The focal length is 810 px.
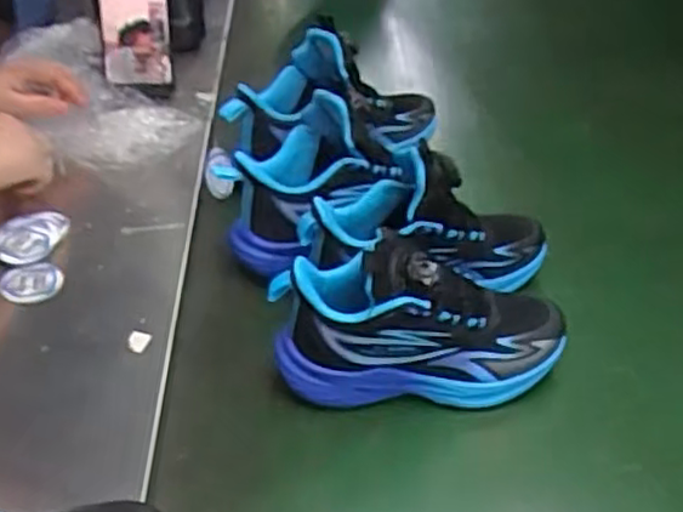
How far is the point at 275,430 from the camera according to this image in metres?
0.602

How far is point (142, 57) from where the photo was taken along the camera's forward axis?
91.3 cm

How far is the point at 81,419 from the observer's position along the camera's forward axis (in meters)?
0.580

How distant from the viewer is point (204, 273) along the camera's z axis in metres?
0.736

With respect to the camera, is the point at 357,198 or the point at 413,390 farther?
the point at 357,198

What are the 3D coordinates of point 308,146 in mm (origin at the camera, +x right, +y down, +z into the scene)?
(-30, -100, 740)

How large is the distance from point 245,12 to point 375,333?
74.9cm

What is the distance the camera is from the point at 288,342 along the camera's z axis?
60.6 cm

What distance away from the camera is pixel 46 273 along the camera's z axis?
697 mm

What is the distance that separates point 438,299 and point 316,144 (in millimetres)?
223

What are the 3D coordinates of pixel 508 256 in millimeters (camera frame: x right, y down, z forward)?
(145, 1, 699)

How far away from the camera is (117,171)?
2.719 ft

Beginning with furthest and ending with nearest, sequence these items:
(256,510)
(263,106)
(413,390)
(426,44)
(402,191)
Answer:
(426,44)
(263,106)
(402,191)
(413,390)
(256,510)

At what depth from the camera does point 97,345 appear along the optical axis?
0.643 meters

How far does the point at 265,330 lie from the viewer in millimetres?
686

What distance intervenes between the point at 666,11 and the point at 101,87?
737 millimetres

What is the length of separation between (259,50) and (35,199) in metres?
0.517

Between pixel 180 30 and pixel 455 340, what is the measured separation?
63.4 centimetres

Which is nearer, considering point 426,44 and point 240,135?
point 240,135

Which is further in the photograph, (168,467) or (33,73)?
(33,73)

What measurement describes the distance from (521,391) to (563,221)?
1.375 feet

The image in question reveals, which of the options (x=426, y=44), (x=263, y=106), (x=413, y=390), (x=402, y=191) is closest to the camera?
(x=413, y=390)

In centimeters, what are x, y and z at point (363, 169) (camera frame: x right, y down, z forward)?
(1.9, -7.6, 70.5)
